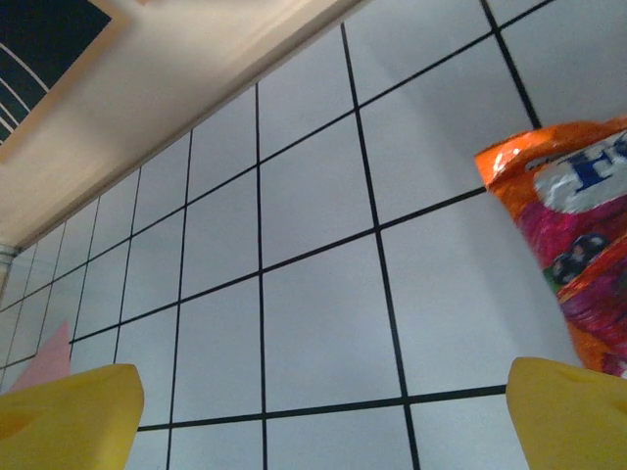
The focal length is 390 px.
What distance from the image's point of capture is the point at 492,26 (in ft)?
0.780

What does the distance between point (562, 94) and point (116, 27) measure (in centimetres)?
37.1

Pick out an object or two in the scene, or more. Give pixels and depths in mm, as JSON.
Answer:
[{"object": "snack packet", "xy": [579, 246], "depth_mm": 151}]

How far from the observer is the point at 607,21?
7.78 inches

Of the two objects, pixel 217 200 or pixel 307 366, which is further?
pixel 217 200

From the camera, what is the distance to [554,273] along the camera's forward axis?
158 mm

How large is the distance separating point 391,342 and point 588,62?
0.178 metres

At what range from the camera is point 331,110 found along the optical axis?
0.302 metres

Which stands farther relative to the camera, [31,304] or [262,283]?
[31,304]

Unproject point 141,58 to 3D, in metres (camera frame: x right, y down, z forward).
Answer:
(-0.171, -0.181, 0.383)

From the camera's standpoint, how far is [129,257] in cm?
42.6

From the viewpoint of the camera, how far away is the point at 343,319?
0.778 feet

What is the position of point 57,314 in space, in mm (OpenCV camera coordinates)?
(-333, 98, 498)

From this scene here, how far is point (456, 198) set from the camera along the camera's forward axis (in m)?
0.218

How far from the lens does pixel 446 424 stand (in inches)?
7.26

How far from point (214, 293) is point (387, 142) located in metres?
0.182

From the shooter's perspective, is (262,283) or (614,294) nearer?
(614,294)

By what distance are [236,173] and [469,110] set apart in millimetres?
205
